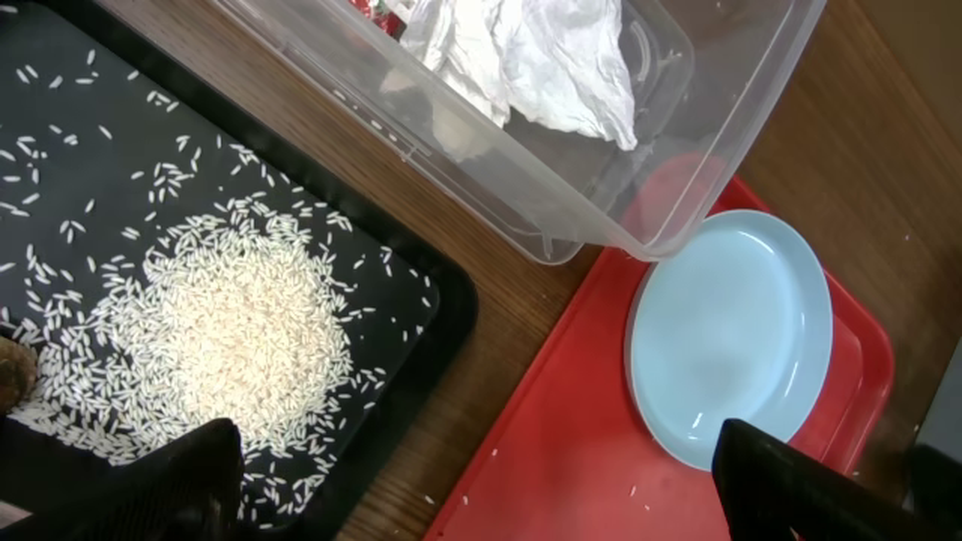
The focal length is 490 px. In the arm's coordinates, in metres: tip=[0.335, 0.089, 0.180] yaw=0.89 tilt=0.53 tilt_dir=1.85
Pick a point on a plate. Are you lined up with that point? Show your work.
Plate: pixel (729, 320)
Spot straight below the gripper: (371, 323)
Error right in the picture ≈ 0.260 m
Error up in the picture ≈ -0.007 m
Picture right, in the arm's axes = (cos(yaw), sin(yaw)) = (cos(0.89), sin(0.89)) = (0.629, 0.777)
Picture up, in the arm's axes = (-sin(yaw), cos(yaw)) = (-0.777, 0.629)
Move = error right · picture right + error up · picture up = 0.260 · (0.629, 0.777) + (-0.007) · (-0.777, 0.629) = (0.169, 0.198) m
Target = tip + move = (0.335, 0.089) + (0.169, 0.198) = (0.504, 0.287) m
Length of the move = √(0.169² + 0.198²) = 0.260 m
Lined up (within 0.02 m)? 0.260 ≥ 0.02, so no
